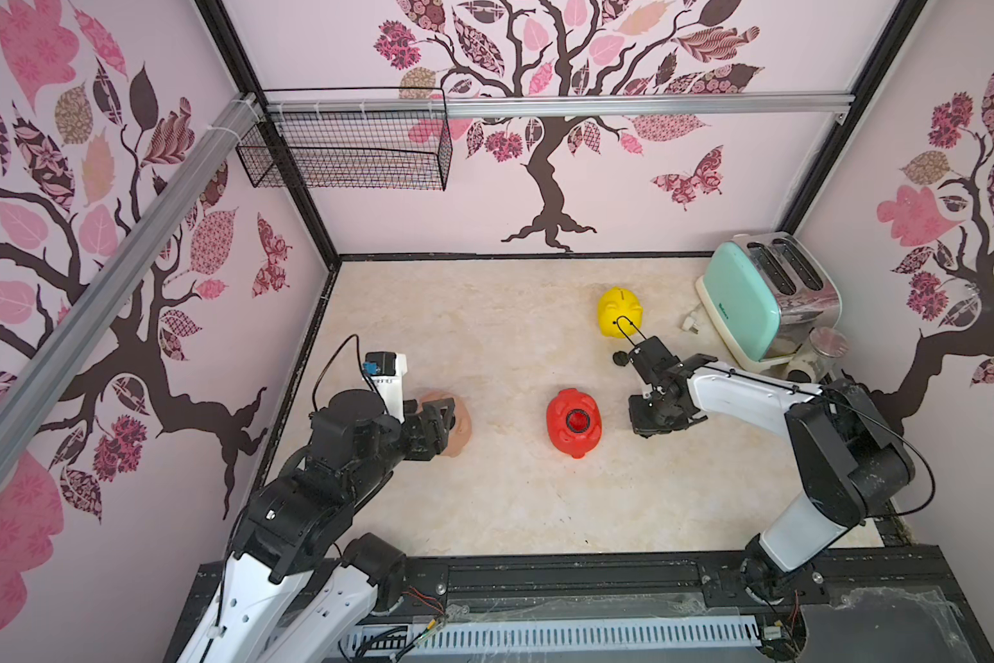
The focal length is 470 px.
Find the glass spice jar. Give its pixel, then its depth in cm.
(816, 355), 88.4 cm
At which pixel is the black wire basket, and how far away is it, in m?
(330, 140), 0.965 m
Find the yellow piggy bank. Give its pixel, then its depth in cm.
(620, 311), 101.7 cm
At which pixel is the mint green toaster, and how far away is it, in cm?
(766, 297), 91.6 cm
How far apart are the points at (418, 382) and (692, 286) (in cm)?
69.7
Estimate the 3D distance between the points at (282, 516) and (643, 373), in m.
0.548
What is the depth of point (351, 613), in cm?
59.7
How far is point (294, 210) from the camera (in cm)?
110.3
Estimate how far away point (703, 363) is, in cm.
68.4
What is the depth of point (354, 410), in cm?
48.6
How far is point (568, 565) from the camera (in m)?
0.783
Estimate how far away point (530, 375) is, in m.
1.020
